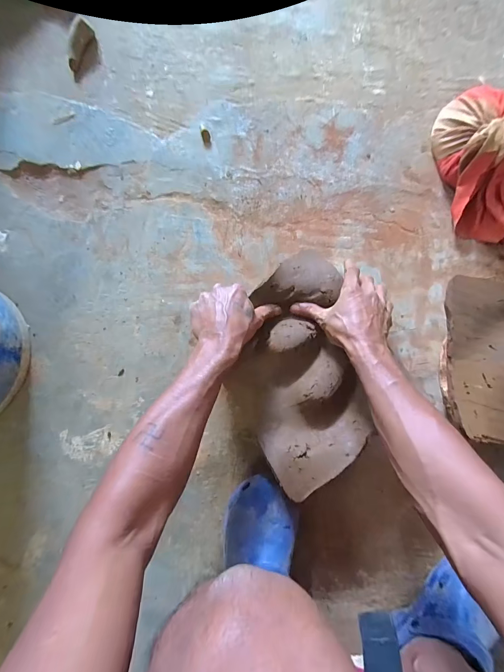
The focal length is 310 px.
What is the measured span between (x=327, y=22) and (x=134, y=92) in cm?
40.6

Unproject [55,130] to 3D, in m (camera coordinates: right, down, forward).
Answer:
(-0.374, -0.391, 0.587)

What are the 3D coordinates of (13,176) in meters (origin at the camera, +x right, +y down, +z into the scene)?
(-0.449, -0.301, 0.582)

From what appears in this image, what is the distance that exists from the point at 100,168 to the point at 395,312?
614 mm

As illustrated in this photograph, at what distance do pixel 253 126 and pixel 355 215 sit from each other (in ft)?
0.852

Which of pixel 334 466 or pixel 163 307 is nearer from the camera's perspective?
pixel 334 466

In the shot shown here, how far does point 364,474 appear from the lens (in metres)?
0.533

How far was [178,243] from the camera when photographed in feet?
1.883

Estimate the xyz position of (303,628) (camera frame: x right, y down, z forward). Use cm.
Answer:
(2.4, 13.7, 14.5)

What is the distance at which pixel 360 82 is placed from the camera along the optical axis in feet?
1.978

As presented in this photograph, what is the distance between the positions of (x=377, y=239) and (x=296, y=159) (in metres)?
0.216

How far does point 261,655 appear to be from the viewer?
0.131 meters

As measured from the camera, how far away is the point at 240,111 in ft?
1.946

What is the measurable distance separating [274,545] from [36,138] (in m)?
0.820

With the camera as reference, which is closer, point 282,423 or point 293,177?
point 282,423

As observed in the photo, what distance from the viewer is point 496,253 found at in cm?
56.9

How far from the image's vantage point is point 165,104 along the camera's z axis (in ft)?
1.947

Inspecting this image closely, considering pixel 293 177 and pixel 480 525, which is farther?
pixel 293 177

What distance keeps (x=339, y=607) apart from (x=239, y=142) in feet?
2.731

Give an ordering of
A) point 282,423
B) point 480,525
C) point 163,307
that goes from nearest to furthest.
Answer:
point 480,525, point 282,423, point 163,307

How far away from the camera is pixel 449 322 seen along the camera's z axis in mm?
481

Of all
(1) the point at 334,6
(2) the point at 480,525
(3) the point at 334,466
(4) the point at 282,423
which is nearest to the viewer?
(2) the point at 480,525

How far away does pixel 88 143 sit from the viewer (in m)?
0.588
